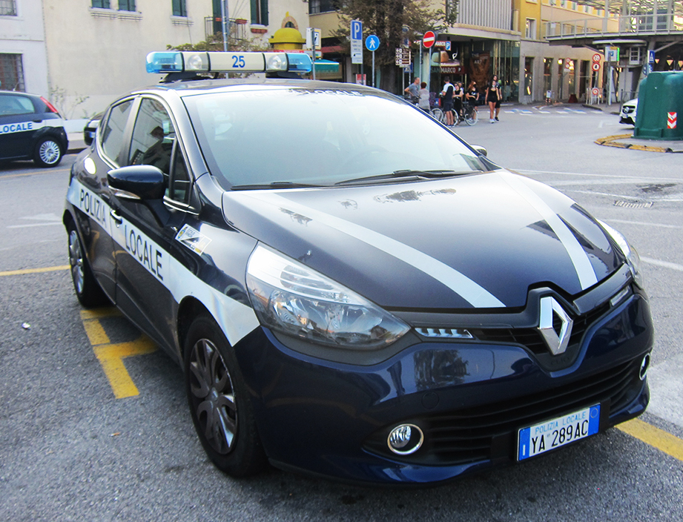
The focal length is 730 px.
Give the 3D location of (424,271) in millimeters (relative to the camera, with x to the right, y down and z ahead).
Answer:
(281, 36, 2457)

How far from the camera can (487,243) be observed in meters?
2.67

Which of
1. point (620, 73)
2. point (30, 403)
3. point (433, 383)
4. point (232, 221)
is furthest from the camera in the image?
point (620, 73)

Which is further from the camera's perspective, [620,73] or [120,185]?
[620,73]

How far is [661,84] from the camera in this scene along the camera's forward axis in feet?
58.9

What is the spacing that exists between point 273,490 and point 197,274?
88cm

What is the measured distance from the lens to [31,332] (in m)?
4.69

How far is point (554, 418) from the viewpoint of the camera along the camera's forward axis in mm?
2457

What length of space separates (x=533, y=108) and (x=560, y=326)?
141ft

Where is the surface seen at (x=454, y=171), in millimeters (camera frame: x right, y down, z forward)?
(572, -450, 3665)

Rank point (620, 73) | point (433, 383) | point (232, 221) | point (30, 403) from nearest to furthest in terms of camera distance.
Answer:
point (433, 383), point (232, 221), point (30, 403), point (620, 73)

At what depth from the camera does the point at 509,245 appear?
2.68 metres

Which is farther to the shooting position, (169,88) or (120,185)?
(169,88)

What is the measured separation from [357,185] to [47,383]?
1.98 m

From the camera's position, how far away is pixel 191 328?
2914 mm

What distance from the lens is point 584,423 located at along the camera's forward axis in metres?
2.56

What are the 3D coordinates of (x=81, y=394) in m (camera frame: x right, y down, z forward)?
(-1.32, 0.67, 3.71)

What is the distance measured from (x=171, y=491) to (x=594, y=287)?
175cm

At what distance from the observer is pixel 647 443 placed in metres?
3.02

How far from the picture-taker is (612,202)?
9135mm

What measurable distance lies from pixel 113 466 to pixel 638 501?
2.04 meters

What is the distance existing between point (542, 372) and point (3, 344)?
347 cm
